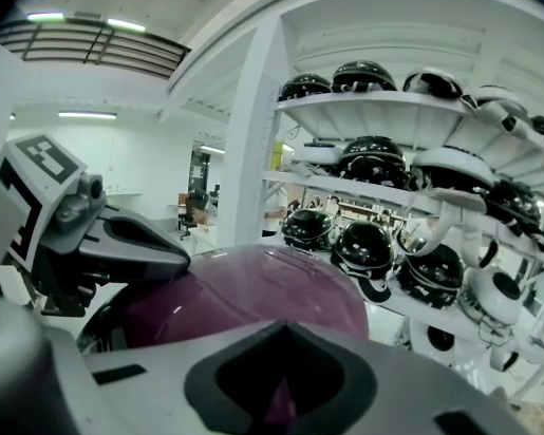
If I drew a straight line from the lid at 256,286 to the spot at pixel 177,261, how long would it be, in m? 0.080 metres
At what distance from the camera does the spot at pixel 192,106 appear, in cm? 260.8 centimetres
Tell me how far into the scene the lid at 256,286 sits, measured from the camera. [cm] 14.4 centimetres
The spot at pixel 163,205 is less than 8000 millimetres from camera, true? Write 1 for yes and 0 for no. 1
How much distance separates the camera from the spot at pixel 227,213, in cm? 99.4 centimetres
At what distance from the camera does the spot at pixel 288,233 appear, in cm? 96.7 centimetres
